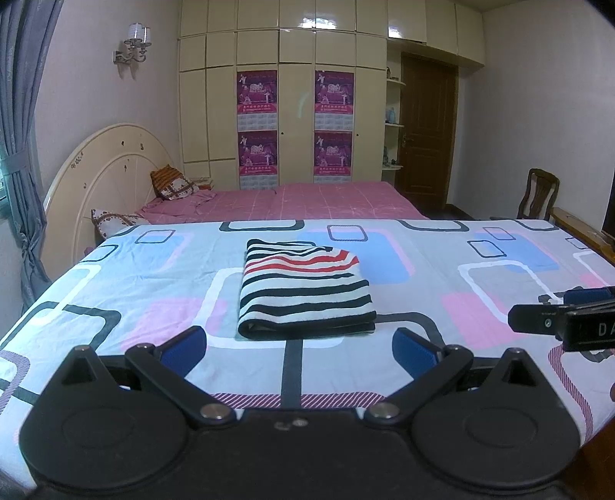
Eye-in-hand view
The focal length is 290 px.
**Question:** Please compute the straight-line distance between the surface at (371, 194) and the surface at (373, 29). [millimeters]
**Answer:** I get 1842 mm.

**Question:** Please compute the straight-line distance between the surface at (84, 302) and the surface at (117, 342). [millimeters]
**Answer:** I get 146 mm.

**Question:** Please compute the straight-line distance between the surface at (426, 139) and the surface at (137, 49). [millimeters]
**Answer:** I get 3090 mm.

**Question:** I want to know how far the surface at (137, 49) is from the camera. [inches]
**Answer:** Looks like 47.0 in.

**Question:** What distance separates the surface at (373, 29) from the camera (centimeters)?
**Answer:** About 207.0 cm.

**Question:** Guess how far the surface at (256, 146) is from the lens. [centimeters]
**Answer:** About 256.4 cm.

